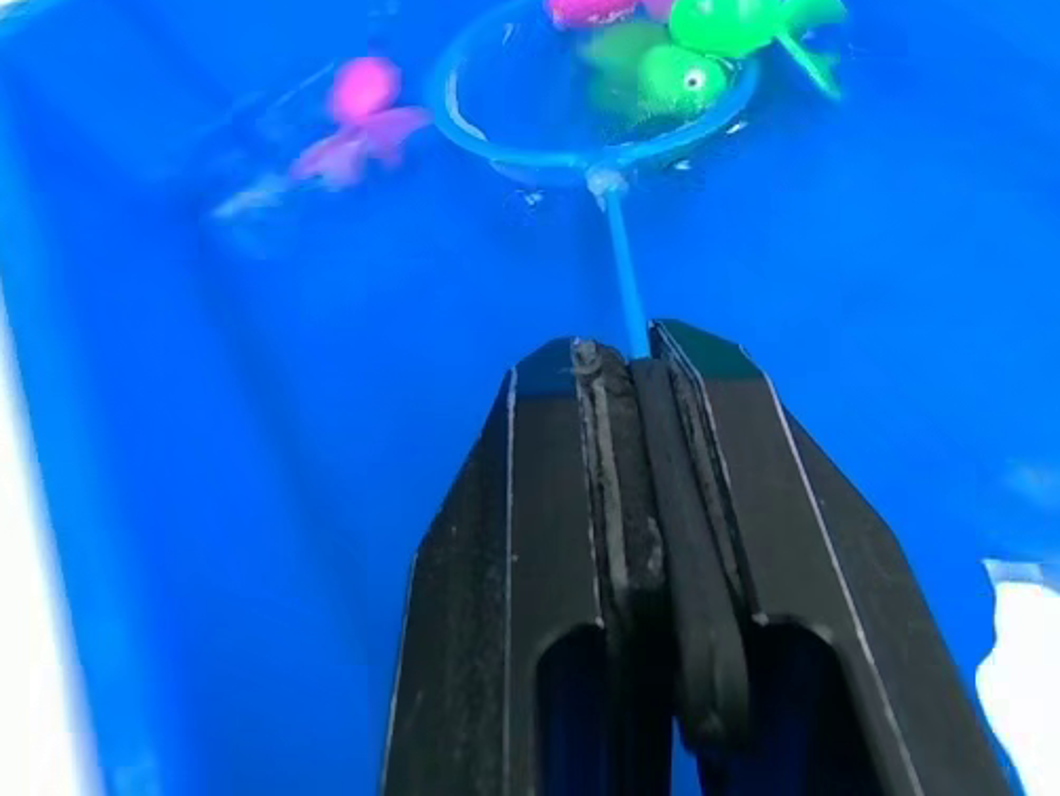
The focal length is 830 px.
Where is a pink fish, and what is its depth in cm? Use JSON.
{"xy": [374, 129], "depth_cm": 21.2}
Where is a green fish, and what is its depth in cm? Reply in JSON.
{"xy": [731, 13], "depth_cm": 16.6}
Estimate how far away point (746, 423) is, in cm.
6.8
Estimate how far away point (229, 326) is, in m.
0.187
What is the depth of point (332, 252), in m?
0.199
